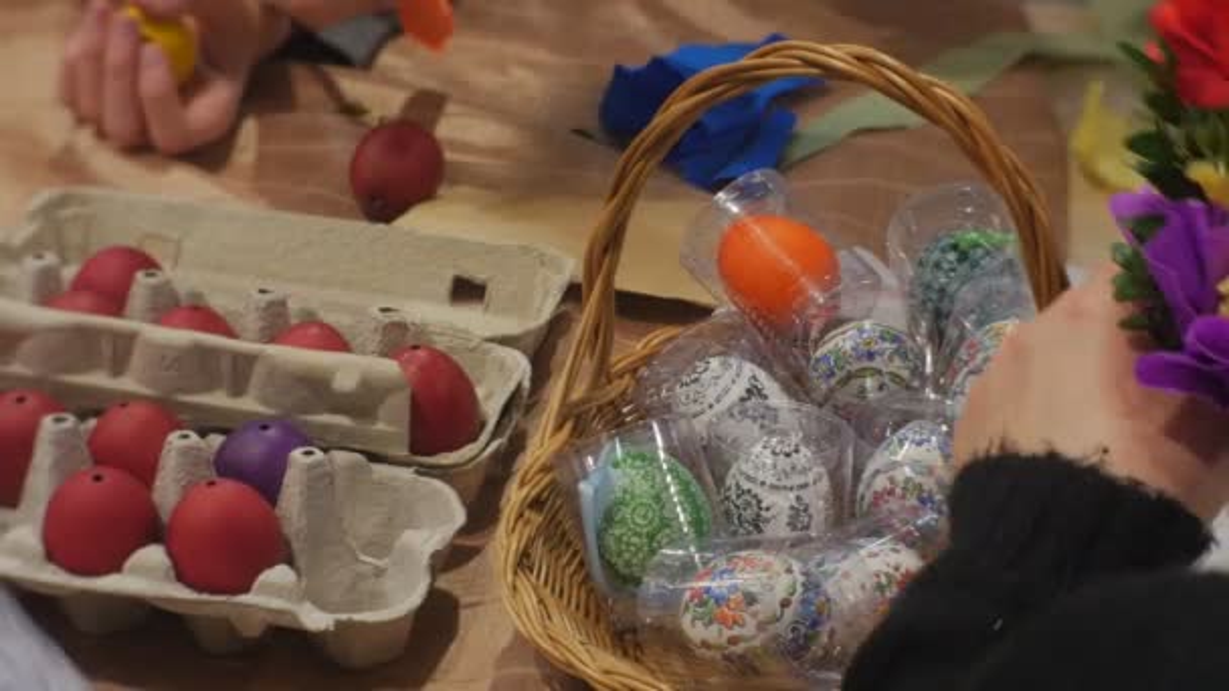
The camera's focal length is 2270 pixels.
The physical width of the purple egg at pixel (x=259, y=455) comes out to 38mm.
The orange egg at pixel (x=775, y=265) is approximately 47mm in width.
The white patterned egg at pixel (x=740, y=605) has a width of 41mm.
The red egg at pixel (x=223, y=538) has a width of 44mm.
